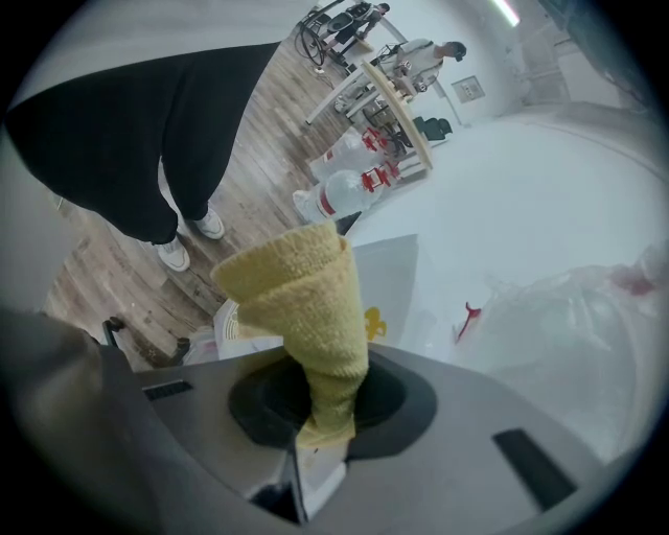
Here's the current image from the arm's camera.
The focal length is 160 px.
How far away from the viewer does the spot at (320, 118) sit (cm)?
~125.1 cm

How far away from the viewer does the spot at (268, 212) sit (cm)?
~86.5 cm

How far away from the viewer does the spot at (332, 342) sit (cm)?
~6.3 cm

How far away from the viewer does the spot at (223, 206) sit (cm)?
~69.2 cm

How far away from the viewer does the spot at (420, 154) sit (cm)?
~100.9 cm

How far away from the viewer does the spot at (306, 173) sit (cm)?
~108.3 cm

